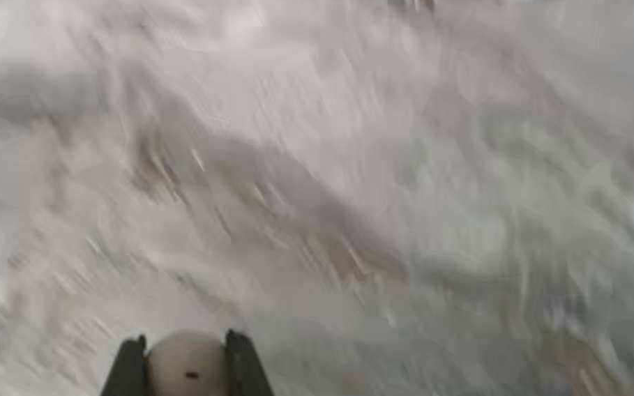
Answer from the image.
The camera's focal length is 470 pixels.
distance from camera to pixel (57, 316)? I need it in inches. Roughly is fine.
8 inches
What's the range from the camera to pixel (406, 77)? I need it in inches. Roughly is fine.
9 inches
Distance of pixel (482, 44) from the lens? I need it in inches. Roughly is fine.
9 inches
What's the camera depth reading for pixel (504, 38)? I need it in inches. Roughly is fine.
9 inches
the camera and pixel (42, 385) less than 20 inches apart?
yes
How far does the camera sit from pixel (503, 146)? I need it in inches. Roughly is fine.
9 inches
How far is pixel (606, 203) from where the picture was taken? I need it in inches. Roughly is fine.
8 inches
